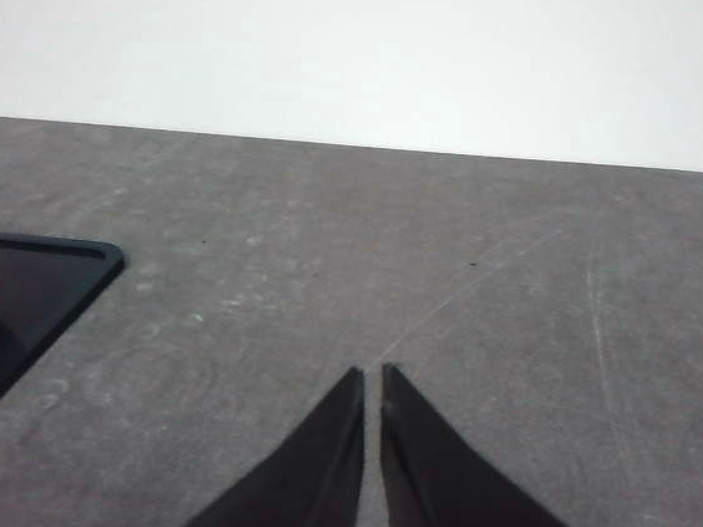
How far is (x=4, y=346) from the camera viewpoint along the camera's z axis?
341 millimetres

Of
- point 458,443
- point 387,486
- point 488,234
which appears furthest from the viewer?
point 488,234

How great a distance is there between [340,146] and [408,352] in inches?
16.57

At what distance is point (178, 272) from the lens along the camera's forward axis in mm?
429

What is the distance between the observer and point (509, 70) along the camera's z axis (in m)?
0.665

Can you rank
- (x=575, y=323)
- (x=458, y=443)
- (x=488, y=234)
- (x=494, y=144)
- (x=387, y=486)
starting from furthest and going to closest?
(x=494, y=144) > (x=488, y=234) > (x=575, y=323) > (x=387, y=486) > (x=458, y=443)

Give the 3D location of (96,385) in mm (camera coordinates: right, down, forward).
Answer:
(-141, 68, 321)

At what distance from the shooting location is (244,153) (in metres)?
0.676

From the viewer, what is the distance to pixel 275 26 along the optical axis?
0.667m

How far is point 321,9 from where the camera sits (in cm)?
65.3

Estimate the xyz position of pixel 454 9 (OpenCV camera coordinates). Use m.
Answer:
(0.119, -0.293, 0.639)

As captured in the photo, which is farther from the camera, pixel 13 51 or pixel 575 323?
pixel 13 51

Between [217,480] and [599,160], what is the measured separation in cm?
62.5

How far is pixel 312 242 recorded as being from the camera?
48.3cm

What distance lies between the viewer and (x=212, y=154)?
665 millimetres

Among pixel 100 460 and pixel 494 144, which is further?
pixel 494 144

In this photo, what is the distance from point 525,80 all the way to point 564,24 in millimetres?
72

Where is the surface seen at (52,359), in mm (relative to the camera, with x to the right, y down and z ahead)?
(-174, 56, 339)

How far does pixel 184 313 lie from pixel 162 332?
0.022 metres

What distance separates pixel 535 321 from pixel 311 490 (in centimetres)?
34.7

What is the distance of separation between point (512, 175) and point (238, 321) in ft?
1.345

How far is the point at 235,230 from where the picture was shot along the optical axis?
19.55 inches

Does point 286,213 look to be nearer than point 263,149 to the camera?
Yes
